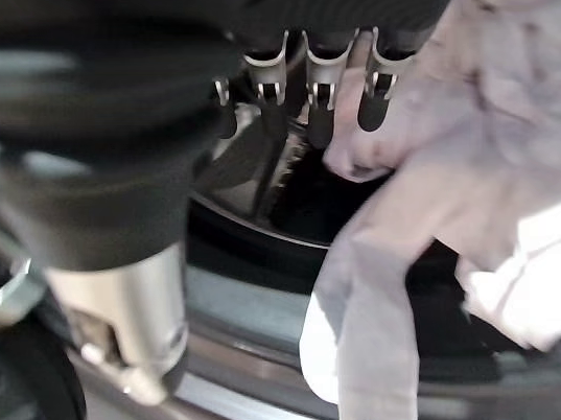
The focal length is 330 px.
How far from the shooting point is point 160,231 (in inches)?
2.73

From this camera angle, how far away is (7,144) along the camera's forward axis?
2.09 inches

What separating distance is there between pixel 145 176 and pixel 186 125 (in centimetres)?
1.2

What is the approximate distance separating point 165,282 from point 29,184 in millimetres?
33

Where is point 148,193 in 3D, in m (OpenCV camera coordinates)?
(-0.025, -0.003, 0.063)

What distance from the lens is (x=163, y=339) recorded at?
8.3 centimetres

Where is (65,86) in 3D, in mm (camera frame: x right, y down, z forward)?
(-31, -18, 48)

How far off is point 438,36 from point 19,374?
28.0 centimetres

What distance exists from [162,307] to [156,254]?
0.62 inches

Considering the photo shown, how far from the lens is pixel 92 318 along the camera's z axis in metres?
0.07

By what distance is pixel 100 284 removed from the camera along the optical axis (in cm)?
7.1

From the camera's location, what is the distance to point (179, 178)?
0.211ft

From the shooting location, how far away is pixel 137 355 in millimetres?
80

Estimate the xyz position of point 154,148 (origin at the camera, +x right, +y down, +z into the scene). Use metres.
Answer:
(-0.022, -0.011, 0.058)

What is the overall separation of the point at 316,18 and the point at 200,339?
0.610ft

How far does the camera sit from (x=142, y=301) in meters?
0.07

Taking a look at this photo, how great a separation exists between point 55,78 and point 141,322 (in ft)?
0.18

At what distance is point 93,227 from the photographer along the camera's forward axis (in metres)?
0.06
